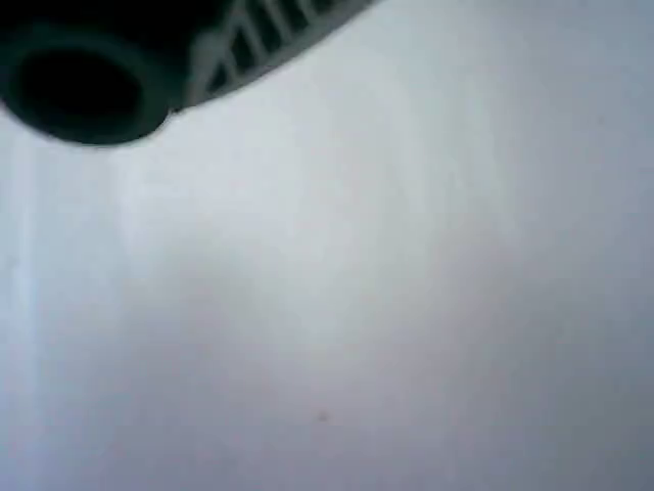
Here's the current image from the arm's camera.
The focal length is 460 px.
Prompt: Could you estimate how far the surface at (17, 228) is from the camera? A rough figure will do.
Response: about 0.19 metres

